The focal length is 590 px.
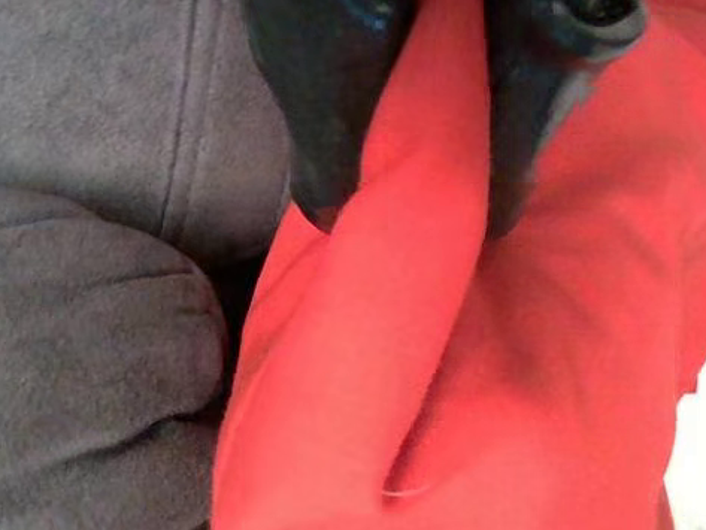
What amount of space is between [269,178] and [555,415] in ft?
0.462

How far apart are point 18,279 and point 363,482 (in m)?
0.102

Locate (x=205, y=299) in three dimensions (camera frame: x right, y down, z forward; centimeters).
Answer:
(-3.9, 0.9, 16.1)

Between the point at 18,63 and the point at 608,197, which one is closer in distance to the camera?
the point at 608,197

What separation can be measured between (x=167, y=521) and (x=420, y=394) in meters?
0.083

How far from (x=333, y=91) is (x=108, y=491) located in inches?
3.81

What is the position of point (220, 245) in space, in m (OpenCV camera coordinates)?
(-0.043, -0.006, 0.195)

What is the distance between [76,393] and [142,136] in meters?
0.081

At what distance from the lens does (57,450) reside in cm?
11.6

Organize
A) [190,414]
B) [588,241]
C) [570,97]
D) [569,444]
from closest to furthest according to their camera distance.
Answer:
[570,97]
[569,444]
[588,241]
[190,414]

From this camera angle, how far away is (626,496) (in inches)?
3.47

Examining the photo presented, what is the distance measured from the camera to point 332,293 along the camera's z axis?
0.201 feet

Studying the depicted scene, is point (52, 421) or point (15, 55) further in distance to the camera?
point (15, 55)

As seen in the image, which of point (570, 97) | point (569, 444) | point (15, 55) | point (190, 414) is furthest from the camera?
point (15, 55)

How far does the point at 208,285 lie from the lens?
0.166 meters

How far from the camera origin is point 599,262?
103 millimetres

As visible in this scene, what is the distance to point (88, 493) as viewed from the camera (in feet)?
0.380

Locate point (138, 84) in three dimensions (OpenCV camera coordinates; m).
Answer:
(-0.060, -0.051, 0.169)

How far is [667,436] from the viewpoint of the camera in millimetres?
102

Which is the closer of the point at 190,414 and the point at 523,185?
the point at 523,185

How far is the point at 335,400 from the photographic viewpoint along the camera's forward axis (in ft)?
0.205

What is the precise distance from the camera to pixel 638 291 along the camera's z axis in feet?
0.344

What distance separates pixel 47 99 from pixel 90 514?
11.0 cm
